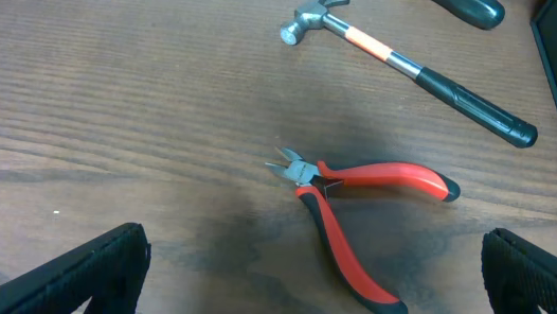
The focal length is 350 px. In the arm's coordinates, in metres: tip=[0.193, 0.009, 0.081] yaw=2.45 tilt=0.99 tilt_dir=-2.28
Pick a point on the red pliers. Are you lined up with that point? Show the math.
Red pliers: at (316, 177)
Where the gripper would land, going straight down: (310, 282)
Offset right in the picture ≈ 0.001 m
Offset up in the picture ≈ 0.053 m
Picture right, in the arm's axes = (cos(yaw), sin(yaw)) = (cos(2.45), sin(2.45)) = (-0.770, 0.638)
Picture up, in the arm's axes = (-sin(yaw), cos(yaw)) = (-0.638, -0.770)
Move = offset right × picture right + offset up × picture up = 0.001 × (-0.770, 0.638) + 0.053 × (-0.638, -0.770) = (-0.035, -0.040) m
New position = tip + move = (0.193, 0.009) + (-0.035, -0.040) = (0.158, -0.031) m
Distance to move = √((-0.035)² + (-0.040)²) = 0.053 m
Lined up (within 0.02 m)? 0.053 ≥ 0.02, so no
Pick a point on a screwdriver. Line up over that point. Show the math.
Screwdriver: at (473, 5)
Where the gripper would land, going straight down: (310, 282)
Offset right in the picture ≈ 0.119 m
Offset up in the picture ≈ 0.188 m
Picture right, in the arm's axes = (cos(yaw), sin(yaw)) = (cos(2.45), sin(2.45)) = (-0.770, 0.638)
Picture up, in the arm's axes = (-sin(yaw), cos(yaw)) = (-0.638, -0.770)
Move = offset right × picture right + offset up × picture up = 0.119 × (-0.770, 0.638) + 0.188 × (-0.638, -0.770) = (-0.212, -0.069) m
New position = tip + move = (0.193, 0.009) + (-0.212, -0.069) = (-0.019, -0.060) m
Distance to move = √((-0.212)² + (-0.069)²) = 0.223 m
Already lined up (within 0.02 m)? 0.223 ≥ 0.02, so no
